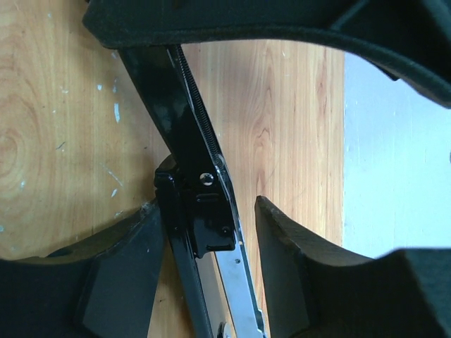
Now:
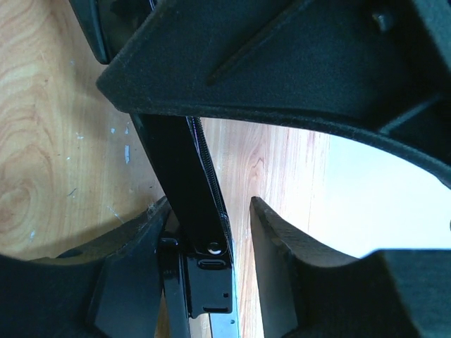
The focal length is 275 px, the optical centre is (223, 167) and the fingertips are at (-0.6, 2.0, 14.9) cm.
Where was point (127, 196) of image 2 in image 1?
[121, 154]
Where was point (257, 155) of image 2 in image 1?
[261, 125]
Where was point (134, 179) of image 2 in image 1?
[126, 138]
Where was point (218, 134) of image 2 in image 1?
[215, 100]
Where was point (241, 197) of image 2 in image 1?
[247, 167]
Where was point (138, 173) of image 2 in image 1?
[131, 132]
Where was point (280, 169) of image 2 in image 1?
[289, 141]
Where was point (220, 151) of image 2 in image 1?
[219, 118]
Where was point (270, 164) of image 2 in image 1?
[277, 136]
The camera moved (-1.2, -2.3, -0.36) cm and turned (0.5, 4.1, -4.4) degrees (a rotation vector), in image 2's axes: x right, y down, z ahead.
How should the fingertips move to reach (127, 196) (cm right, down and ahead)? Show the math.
Same point in image 1: (121, 154)
Lens distortion: small
Corrected for the turn = (121, 154) rotated by (-0.5, -4.1, 4.4) degrees = (99, 147)
Parallax in y = 147 - 196 = -49 px
Pixels from centre = 147 - 167 = -20 px
Depth = (focal length * move down - pixels from centre * move ahead) / parallax = (275 * (-2.3) - (-20) * (-0.36)) / (-49) = (-632.5 - 7.2) / (-49) = -639.7 / (-49) = 13.1 cm
Right of the camera = (x - centre x) * depth / focal length = (127 - 223) * 13.1 / 275 = -4.6 cm
Down from the camera = (y - centre y) * depth / focal length = (196 - 167) * 13.1 / 275 = 1.4 cm
Offset = (right, down, depth) - fingertips = (-4.6, 1.4, 13.1) - (-0.6, 2.0, 14.9) = (-4.0, -0.6, -1.8) cm
Would the fingertips close on that exact spot? no
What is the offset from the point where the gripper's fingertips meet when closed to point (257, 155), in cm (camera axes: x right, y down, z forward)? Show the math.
Same point in image 1: (261, 125)
Lens distortion: small
Corrected for the turn = (261, 125) rotated by (-0.5, -4.1, 4.4) degrees = (244, 130)
Parallax in y = 130 - 155 = -25 px
Pixels from centre = 130 - 167 = -37 px
Depth = (focal length * move down - pixels from centre * move ahead) / parallax = (275 * (-2.3) - (-37) * (-0.36)) / (-25) = (-632.5 - 13.32) / (-25) = -645.82 / (-25) = 25.8 cm
Right of the camera = (x - centre x) * depth / focal length = (257 - 223) * 25.8 / 275 = 3.2 cm
Down from the camera = (y - centre y) * depth / focal length = (155 - 167) * 25.8 / 275 = -1.1 cm
Offset = (right, down, depth) - fingertips = (3.2, -1.1, 25.8) - (-0.6, 2.0, 14.9) = (3.8, -3.1, 10.9) cm
Would the fingertips close on that exact spot? no
